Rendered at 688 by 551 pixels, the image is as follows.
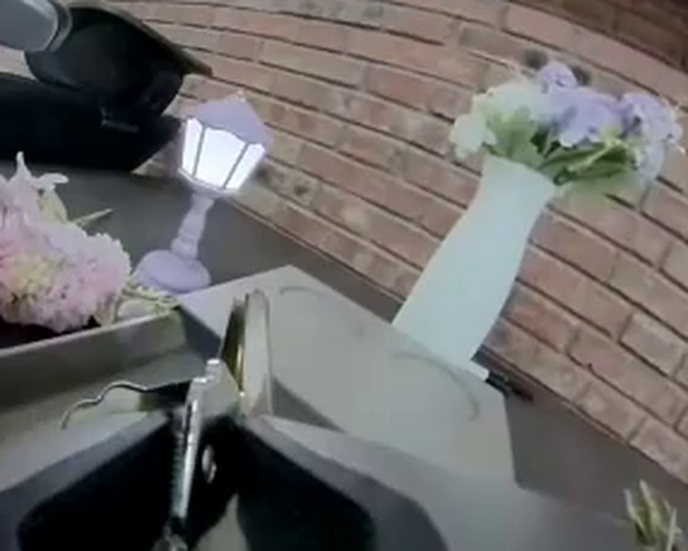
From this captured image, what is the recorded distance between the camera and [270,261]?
551 millimetres

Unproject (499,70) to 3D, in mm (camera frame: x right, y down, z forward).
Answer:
(273, -317, 566)

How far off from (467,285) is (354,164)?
347 millimetres

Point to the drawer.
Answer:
(51, 374)

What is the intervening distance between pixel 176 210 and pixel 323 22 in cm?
47.4

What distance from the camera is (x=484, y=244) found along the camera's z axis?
0.396 metres

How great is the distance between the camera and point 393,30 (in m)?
0.603

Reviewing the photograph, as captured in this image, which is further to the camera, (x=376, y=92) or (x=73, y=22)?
(x=376, y=92)

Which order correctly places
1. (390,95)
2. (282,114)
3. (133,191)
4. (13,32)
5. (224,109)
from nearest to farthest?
1. (13,32)
2. (224,109)
3. (133,191)
4. (390,95)
5. (282,114)

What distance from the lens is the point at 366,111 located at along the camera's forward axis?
640 mm

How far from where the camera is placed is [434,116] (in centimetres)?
60.8

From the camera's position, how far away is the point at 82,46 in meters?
0.371

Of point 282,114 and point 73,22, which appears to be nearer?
point 73,22

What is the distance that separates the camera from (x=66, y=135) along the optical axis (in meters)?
0.435

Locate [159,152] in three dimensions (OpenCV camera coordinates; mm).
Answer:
(-453, -317, 806)

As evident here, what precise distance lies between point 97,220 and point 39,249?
0.788ft

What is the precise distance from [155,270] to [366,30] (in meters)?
0.597

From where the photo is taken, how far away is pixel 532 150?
34.6cm
